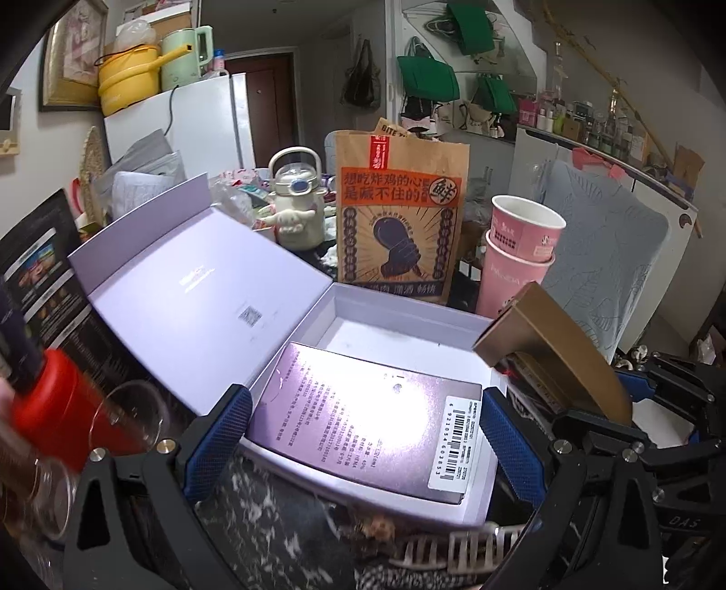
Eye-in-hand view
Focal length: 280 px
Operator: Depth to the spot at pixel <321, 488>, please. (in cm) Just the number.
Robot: 18.5
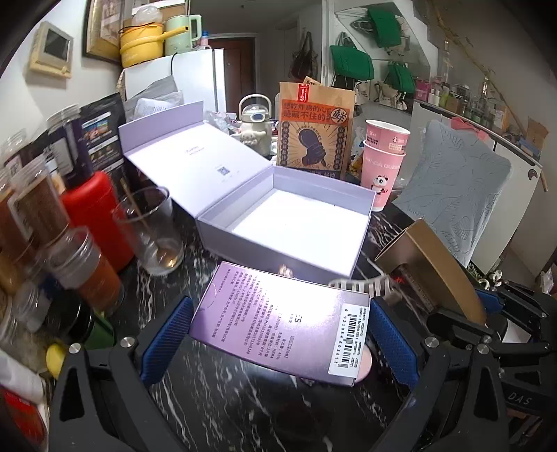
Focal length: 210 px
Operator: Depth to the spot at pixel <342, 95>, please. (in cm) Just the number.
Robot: 33.0
